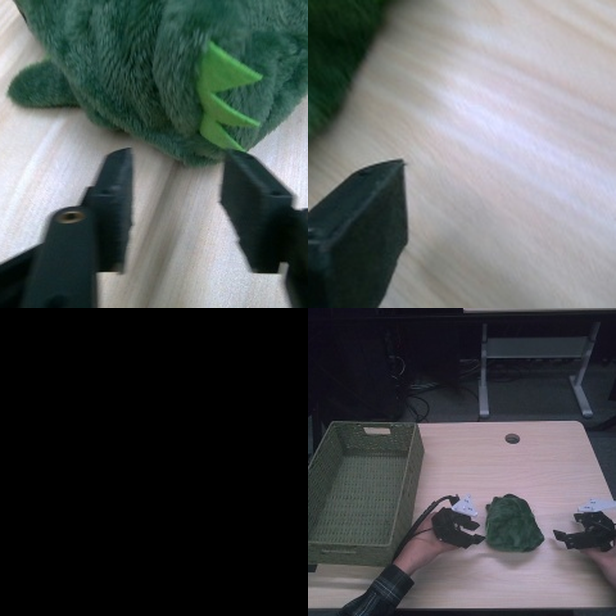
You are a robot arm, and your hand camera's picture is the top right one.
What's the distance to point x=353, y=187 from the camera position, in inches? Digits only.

3.1

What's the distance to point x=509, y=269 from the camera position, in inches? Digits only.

4.2

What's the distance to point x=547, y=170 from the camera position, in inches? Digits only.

4.6

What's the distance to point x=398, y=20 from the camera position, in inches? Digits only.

6.1

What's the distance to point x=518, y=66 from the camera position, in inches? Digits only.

5.3

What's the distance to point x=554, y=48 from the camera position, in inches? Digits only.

5.3

